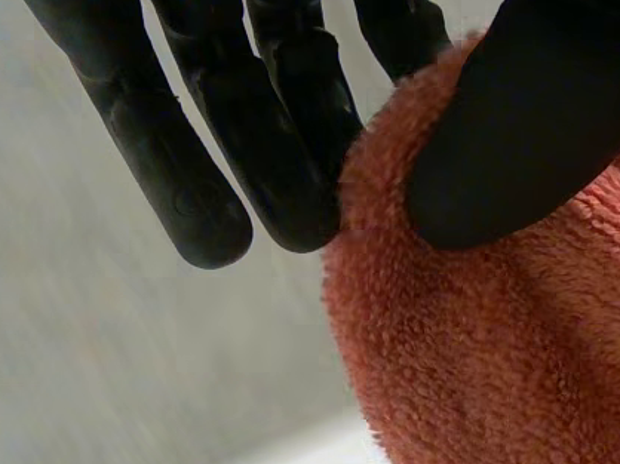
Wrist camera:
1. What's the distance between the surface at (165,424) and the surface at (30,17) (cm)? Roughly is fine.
38
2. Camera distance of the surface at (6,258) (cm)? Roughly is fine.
53
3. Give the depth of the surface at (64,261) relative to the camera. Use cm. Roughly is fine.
54
